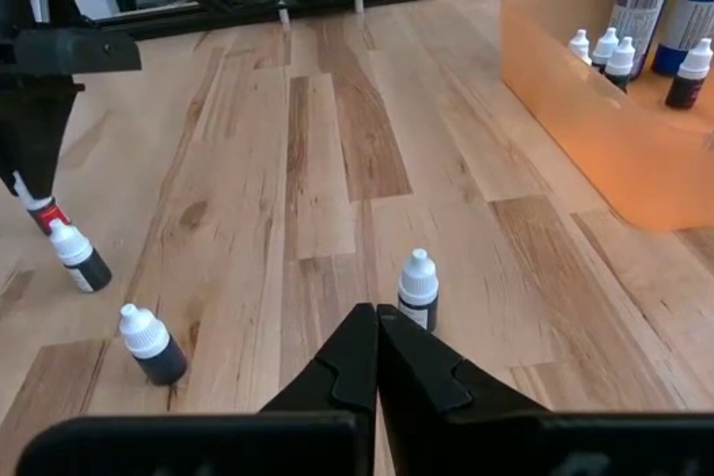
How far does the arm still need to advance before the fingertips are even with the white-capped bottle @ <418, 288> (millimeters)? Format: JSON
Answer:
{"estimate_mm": 80}
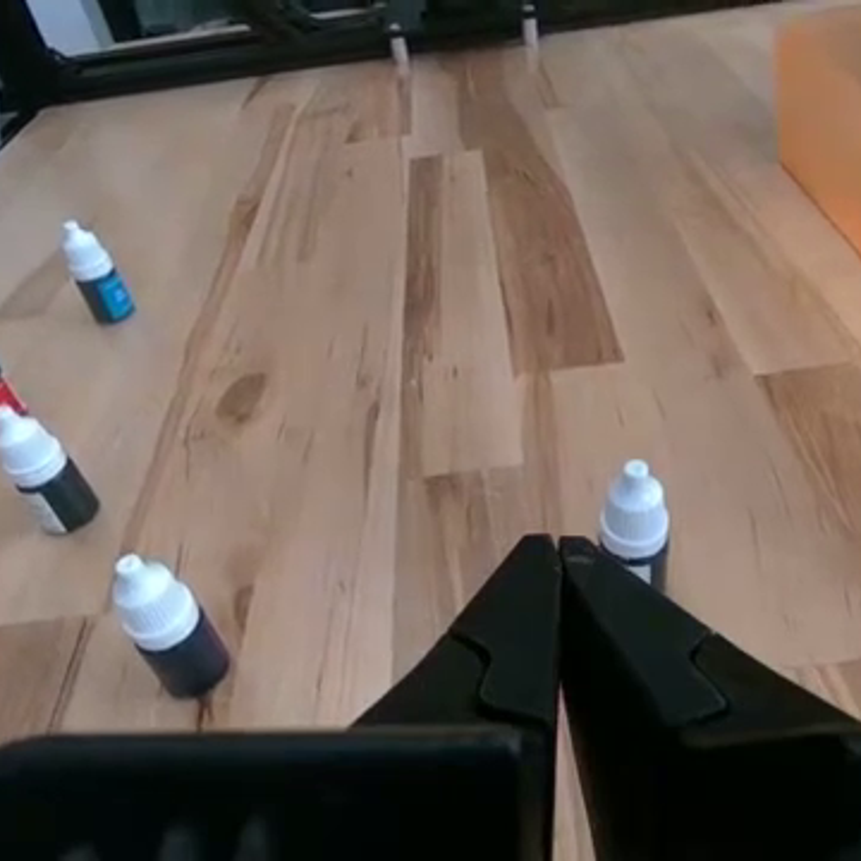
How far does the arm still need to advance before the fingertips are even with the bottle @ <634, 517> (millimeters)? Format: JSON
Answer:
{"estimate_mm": 80}
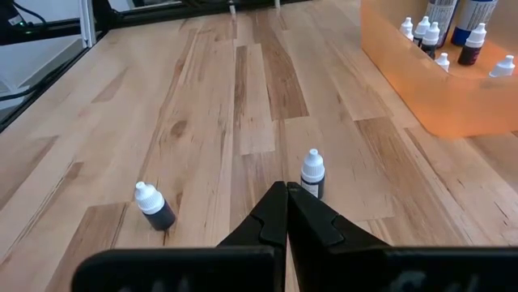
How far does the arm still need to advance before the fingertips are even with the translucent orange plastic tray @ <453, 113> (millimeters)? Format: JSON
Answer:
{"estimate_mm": 136}
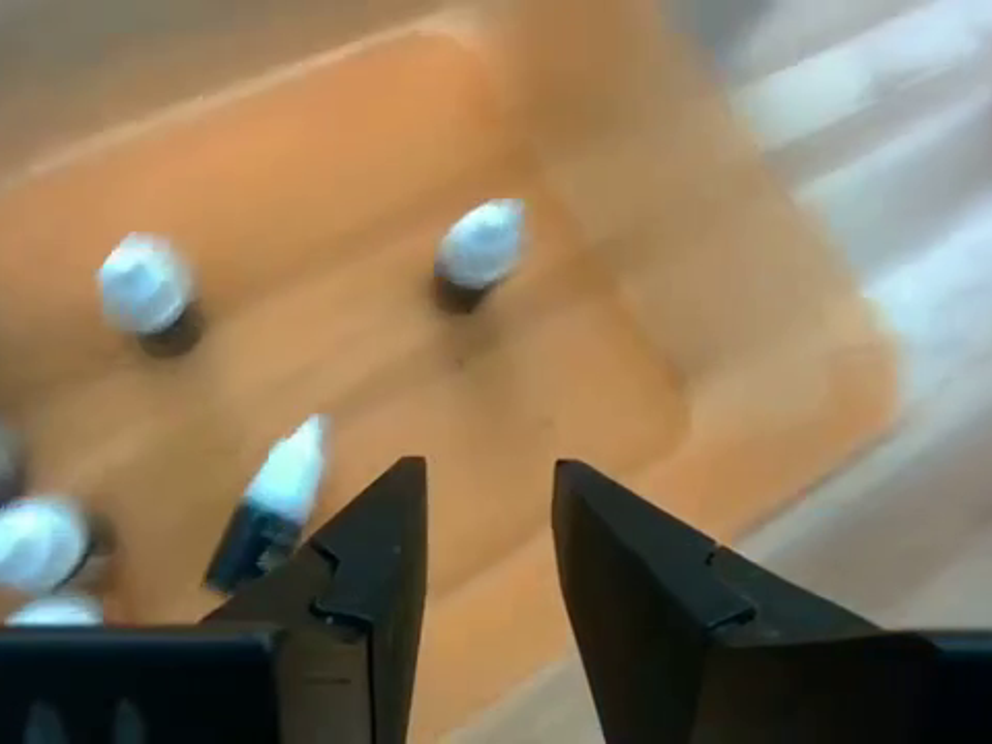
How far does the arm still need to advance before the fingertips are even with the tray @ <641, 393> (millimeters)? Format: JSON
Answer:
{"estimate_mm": 99}
